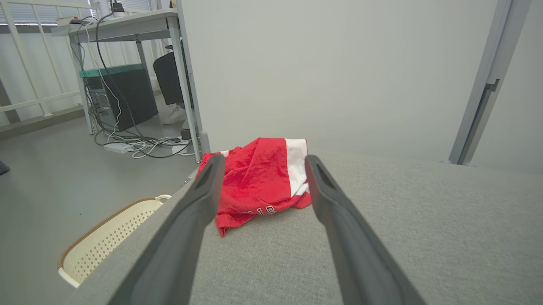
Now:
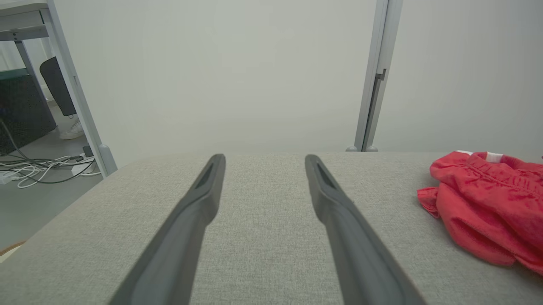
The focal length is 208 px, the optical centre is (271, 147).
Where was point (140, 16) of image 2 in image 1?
[251, 23]
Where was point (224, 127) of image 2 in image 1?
[309, 126]
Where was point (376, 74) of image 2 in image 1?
[487, 84]
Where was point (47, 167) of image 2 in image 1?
[154, 145]
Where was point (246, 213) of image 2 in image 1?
[357, 204]
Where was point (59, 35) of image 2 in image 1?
[183, 39]
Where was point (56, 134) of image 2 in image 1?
[157, 118]
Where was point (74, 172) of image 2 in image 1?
[173, 150]
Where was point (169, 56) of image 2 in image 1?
[270, 58]
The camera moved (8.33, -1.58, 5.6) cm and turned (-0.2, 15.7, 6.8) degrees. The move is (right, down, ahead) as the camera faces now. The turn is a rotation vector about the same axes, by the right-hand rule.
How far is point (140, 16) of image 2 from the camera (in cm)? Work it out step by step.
Same point in image 1: (251, 23)
Lens distortion: too large to triangulate
Depth by eye ≈ 60.0 cm
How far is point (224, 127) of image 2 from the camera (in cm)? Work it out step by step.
Same point in image 1: (309, 126)
Lens distortion: small
Corrected for the turn = (309, 126) rotated by (0.2, -15.7, -6.8) degrees = (249, 125)
Disparity in x = 249 - 224 = 25 px
Pixels from centre = 249 - 271 = -22 px
Depth = (focal length × move right - pixels from centre × move ahead) / disparity = (208 × 8.33 - (-22) × 5.6) / 25 = (1732.64 - (-123.2)) / 25 = 1855.84 / 25 = 74.2 cm
